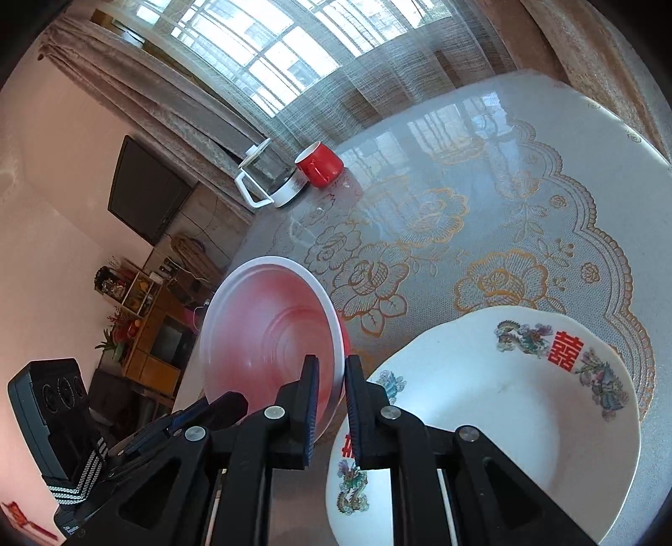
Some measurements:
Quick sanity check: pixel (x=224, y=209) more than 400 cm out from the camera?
No.
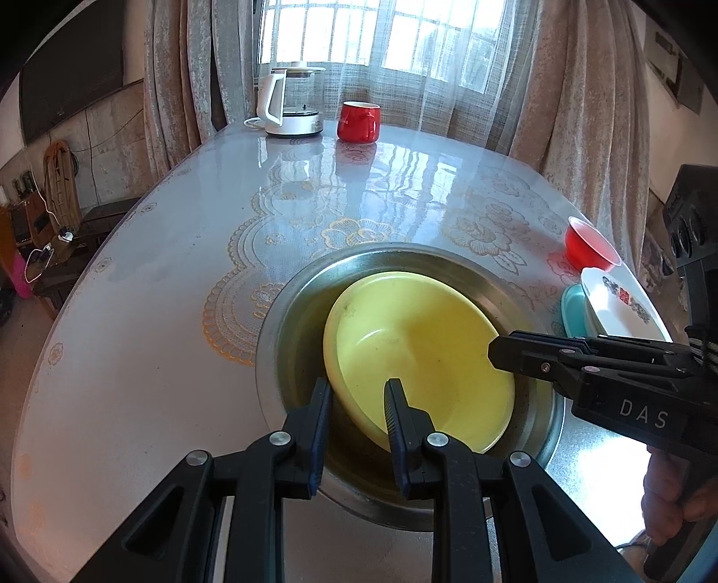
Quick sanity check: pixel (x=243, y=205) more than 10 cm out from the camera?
Yes.
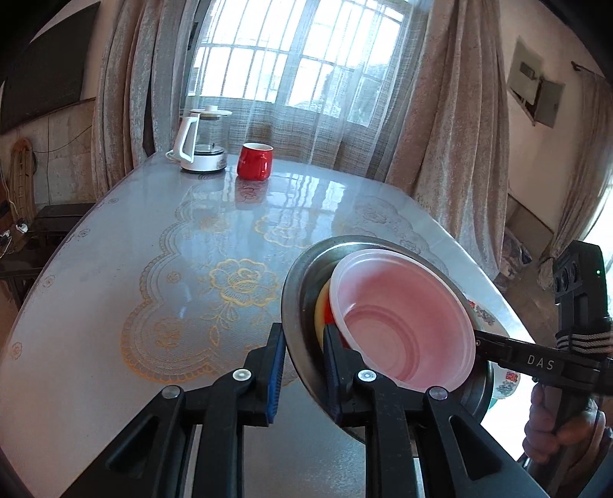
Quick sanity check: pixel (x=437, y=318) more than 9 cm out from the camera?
Yes.
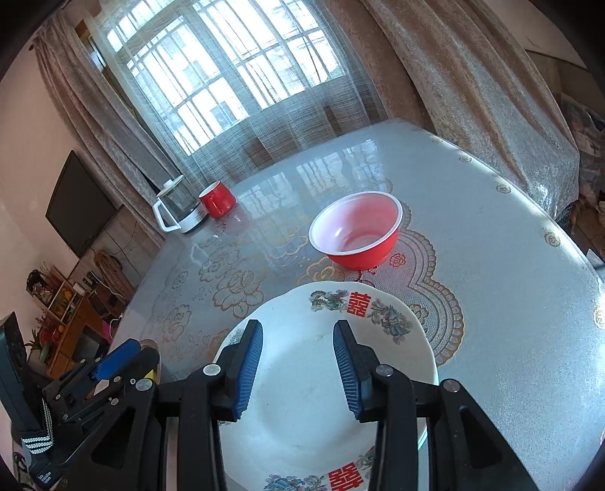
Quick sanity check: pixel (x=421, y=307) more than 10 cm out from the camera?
Yes.
